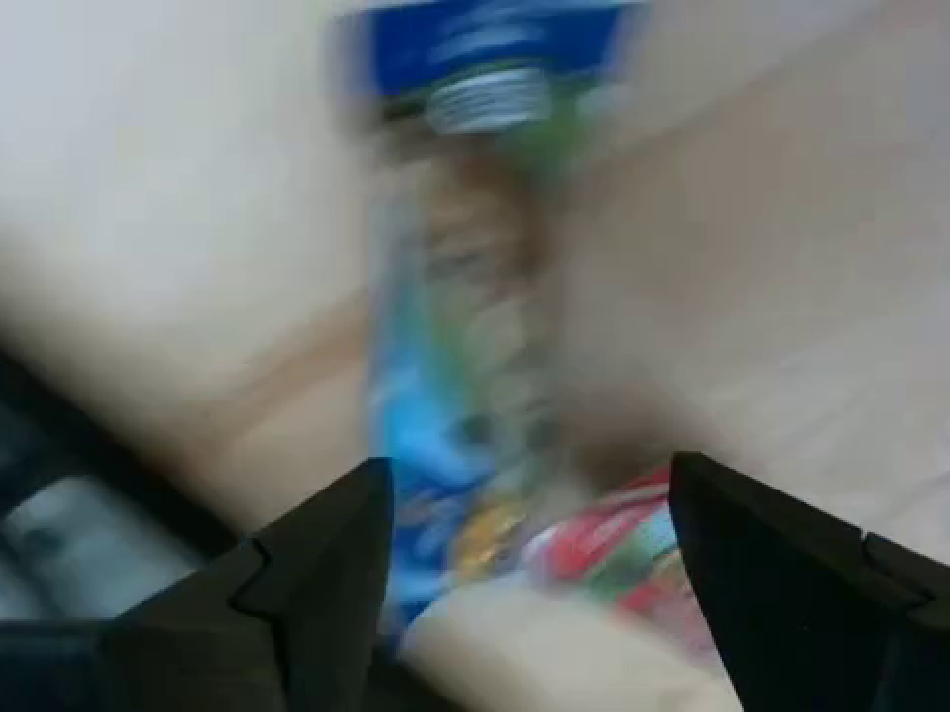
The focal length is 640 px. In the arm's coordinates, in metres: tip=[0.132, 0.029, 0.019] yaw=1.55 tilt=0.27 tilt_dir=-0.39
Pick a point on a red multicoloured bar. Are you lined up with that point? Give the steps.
Red multicoloured bar: at (624, 554)
Going straight down, the gripper lands at: (528, 441)
Offset right in the image: about 0.022 m
Offset up in the image: about -0.031 m
Image right, in the arm's axes = (cos(yaw), sin(yaw)) = (cos(1.55), sin(1.55)) = (0.021, 1.000)
Image up, in the arm's axes = (-sin(yaw), cos(yaw)) = (-1.000, 0.021)
Move = offset right * image right + offset up * image up = 0.022 * (0.021, 1.000) + (-0.031) * (-1.000, 0.021) = (0.031, 0.021) m
New position = tip + move = (0.132, 0.029) + (0.031, 0.021) = (0.163, 0.050) m
Length of the move = sqrt(0.031^2 + 0.021^2) = 0.037 m
Lined up (within 0.02 m)? 0.037 >= 0.02, so no
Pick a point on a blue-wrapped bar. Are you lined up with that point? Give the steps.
Blue-wrapped bar: at (464, 396)
Going straight down, the gripper lands at: (528, 441)
Offset right in the image: about -0.011 m
Offset up in the image: about 0.011 m
Image right, in the arm's axes = (cos(yaw), sin(yaw)) = (cos(1.55), sin(1.55)) = (0.021, 1.000)
Image up, in the arm's axes = (-sin(yaw), cos(yaw)) = (-1.000, 0.021)
Move = offset right * image right + offset up * image up = -0.011 * (0.021, 1.000) + 0.011 * (-1.000, 0.021) = (-0.011, -0.011) m
New position = tip + move = (0.132, 0.029) + (-0.011, -0.011) = (0.121, 0.018) m
Length of the move = sqrt((-0.011)^2 + (-0.011)^2) = 0.016 m
Lined up (within 0.02 m)? 0.016 < 0.02, so yes
